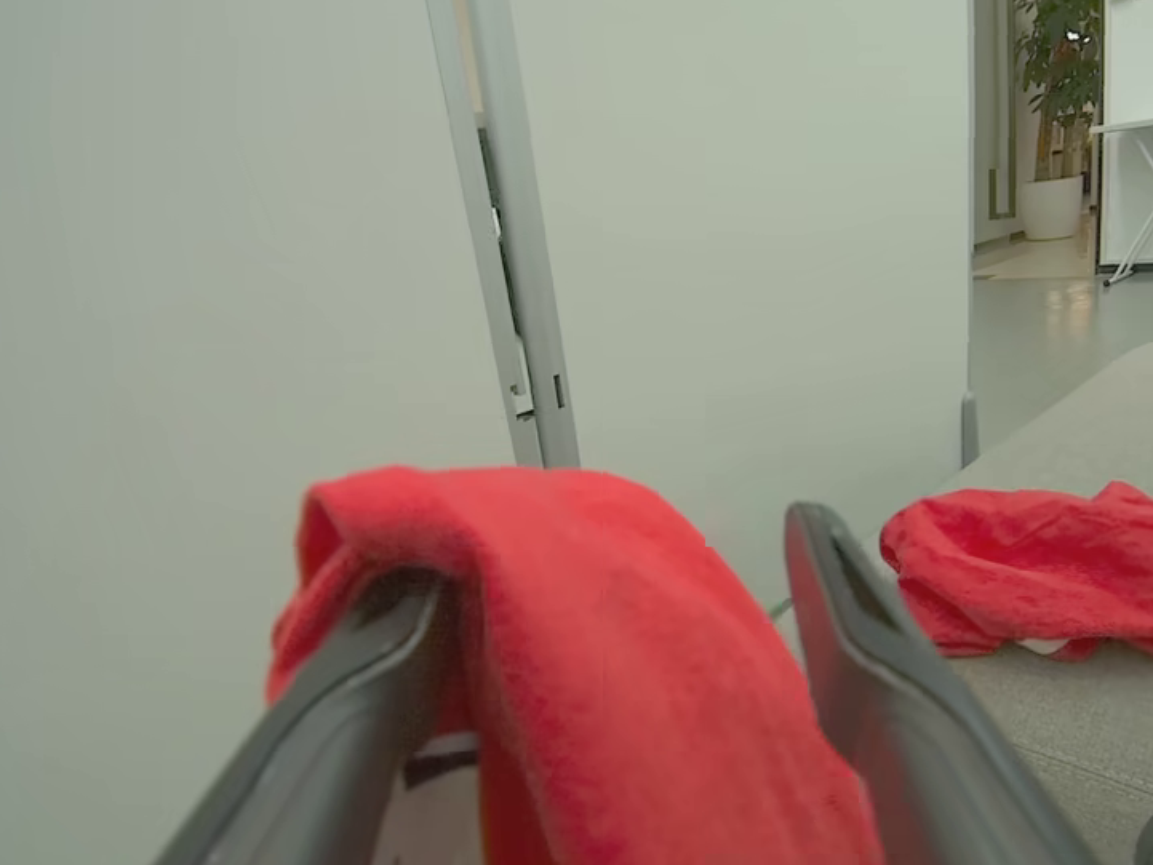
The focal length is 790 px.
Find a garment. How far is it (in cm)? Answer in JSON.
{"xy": [1032, 566], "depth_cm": 49.0}
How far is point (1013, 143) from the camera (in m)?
4.485
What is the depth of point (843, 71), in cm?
103.9
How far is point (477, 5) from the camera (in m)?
0.671
